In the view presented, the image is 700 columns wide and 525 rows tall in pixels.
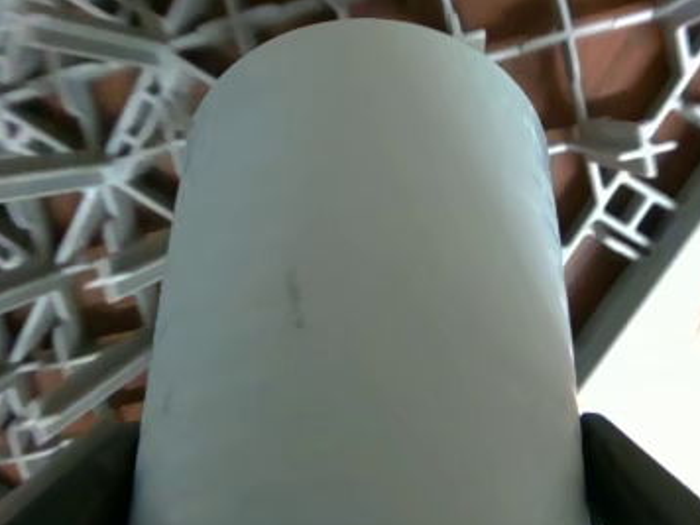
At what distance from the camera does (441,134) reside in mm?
88

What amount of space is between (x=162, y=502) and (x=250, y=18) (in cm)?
20.0

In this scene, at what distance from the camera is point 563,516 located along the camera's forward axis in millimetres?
74

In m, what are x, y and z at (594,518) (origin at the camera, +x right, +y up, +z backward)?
(0.027, -0.028, -0.069)

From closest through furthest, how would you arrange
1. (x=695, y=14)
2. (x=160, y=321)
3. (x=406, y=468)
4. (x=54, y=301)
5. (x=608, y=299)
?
1. (x=406, y=468)
2. (x=160, y=321)
3. (x=695, y=14)
4. (x=608, y=299)
5. (x=54, y=301)

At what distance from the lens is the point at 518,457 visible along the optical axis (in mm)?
74

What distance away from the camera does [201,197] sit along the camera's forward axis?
9.4cm

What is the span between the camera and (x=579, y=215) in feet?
0.775

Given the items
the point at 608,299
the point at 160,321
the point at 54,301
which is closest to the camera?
the point at 160,321

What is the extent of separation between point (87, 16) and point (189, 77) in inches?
1.83

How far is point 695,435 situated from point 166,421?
248 millimetres

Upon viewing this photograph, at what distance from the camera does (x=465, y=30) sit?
23.1cm

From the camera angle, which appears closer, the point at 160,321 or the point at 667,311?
the point at 160,321

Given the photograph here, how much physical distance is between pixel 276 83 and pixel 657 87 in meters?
0.182

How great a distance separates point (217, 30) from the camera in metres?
0.239

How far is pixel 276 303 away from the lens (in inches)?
3.08

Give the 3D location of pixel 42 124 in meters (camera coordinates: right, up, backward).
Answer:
(-0.127, 0.057, -0.266)

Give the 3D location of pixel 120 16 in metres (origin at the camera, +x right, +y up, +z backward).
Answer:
(-0.090, 0.097, -0.249)

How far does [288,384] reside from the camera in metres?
0.074

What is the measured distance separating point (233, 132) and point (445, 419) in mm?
52

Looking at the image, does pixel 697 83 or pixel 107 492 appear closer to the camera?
pixel 107 492

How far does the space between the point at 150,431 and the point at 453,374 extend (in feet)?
0.129

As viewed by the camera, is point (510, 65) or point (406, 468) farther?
point (510, 65)
